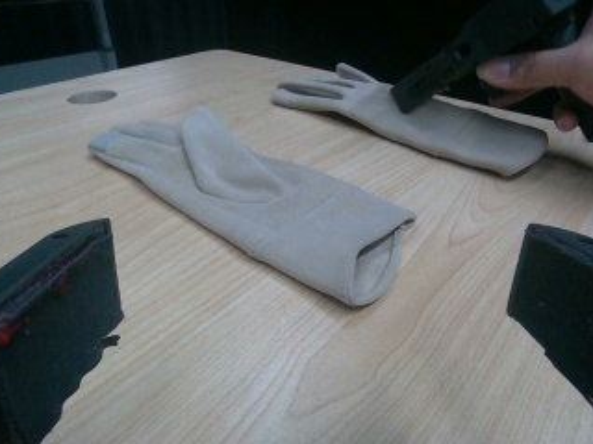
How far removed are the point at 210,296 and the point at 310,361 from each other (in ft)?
0.181

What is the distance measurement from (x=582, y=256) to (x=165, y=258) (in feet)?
0.567

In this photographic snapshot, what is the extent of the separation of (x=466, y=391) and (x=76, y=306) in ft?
0.437

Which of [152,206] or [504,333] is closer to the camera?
[504,333]

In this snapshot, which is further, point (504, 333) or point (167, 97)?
point (167, 97)

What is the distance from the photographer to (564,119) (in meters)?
0.284

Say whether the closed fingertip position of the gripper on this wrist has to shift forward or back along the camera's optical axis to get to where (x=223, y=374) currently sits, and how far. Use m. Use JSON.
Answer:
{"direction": "forward", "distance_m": 0.035}

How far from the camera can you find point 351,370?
151 millimetres

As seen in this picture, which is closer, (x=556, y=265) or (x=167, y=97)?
(x=556, y=265)

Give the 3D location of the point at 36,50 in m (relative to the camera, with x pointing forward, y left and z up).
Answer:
(0.878, 0.596, 0.393)

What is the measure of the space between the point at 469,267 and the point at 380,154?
129 millimetres

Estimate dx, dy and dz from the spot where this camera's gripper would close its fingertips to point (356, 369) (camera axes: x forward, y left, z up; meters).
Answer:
(0.040, -0.018, -0.049)

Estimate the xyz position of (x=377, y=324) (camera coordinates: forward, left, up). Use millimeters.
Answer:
(171, -34, -43)

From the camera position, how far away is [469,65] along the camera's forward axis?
0.265 meters

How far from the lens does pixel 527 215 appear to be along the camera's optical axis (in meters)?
0.245

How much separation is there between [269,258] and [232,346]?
56 millimetres

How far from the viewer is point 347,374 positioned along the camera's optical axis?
0.150 metres

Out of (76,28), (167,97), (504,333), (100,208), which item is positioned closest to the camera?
(504,333)

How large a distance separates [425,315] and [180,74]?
430 mm

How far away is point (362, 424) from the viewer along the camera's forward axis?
134 millimetres

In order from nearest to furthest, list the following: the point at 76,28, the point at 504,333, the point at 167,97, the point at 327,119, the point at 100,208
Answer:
the point at 504,333
the point at 100,208
the point at 327,119
the point at 167,97
the point at 76,28

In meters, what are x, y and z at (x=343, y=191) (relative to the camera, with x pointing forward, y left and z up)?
(0.259, -0.030, 0.020)

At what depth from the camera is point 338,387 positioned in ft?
0.477

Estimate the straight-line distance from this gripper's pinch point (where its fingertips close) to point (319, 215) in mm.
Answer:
126

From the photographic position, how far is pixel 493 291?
191 millimetres

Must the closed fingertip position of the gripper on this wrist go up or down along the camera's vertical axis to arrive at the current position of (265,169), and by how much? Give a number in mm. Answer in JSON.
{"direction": "up", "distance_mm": 42}

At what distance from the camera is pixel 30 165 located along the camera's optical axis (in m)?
0.282
